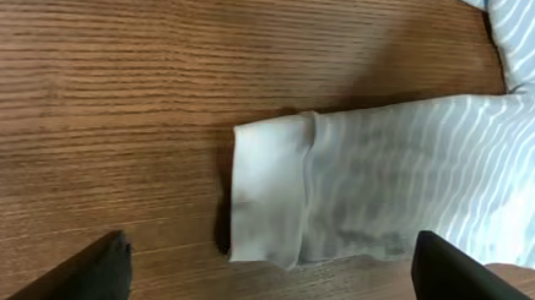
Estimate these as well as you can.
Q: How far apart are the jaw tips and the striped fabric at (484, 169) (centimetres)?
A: 19.1
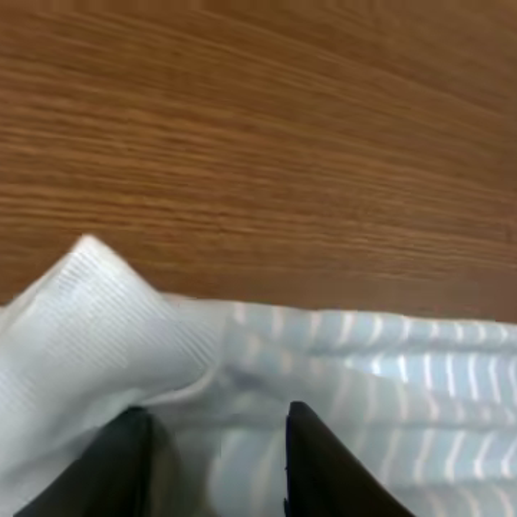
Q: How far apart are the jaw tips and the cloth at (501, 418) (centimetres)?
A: 11.3
